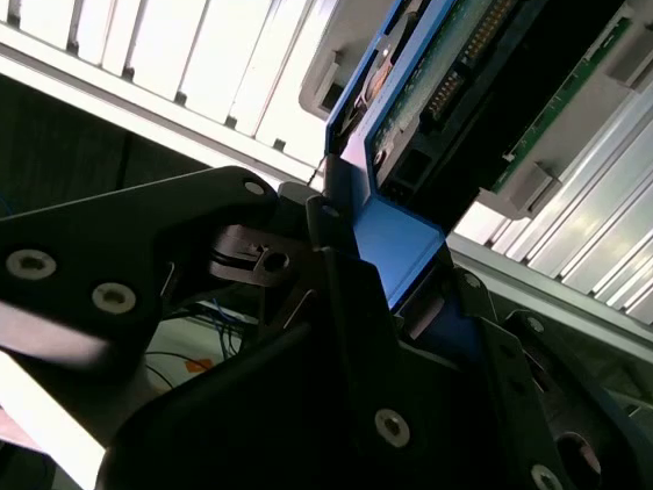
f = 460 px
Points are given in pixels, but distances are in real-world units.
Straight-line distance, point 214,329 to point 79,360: 52.6 inches.
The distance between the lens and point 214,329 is 53.1 inches.
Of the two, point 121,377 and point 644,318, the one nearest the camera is point 121,377.
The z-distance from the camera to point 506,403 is 3.1 inches.
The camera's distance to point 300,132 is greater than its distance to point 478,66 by 9.6 inches.
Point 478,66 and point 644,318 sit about 17.3 inches from each other.
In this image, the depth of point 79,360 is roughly 2.6 inches.
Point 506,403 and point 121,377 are 2.5 inches apart.
